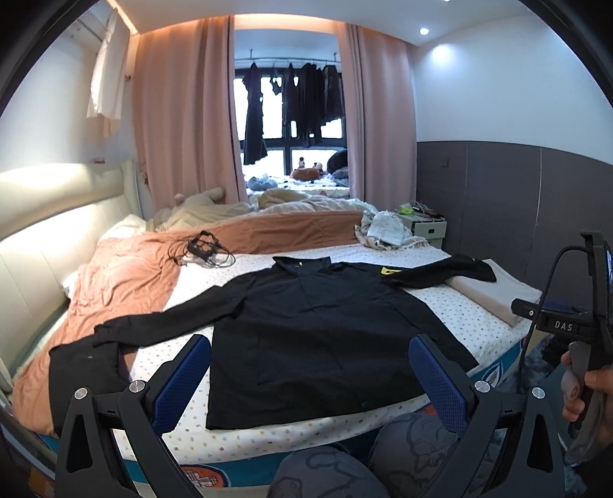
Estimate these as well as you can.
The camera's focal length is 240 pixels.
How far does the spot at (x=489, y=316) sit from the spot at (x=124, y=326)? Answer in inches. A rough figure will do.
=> They're about 44 inches apart.
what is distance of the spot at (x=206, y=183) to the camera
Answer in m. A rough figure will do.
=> 1.74 meters or so.
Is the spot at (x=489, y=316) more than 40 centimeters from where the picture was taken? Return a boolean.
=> True
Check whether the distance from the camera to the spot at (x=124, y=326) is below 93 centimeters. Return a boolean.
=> True
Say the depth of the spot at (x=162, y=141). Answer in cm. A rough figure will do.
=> 145 centimeters or so.
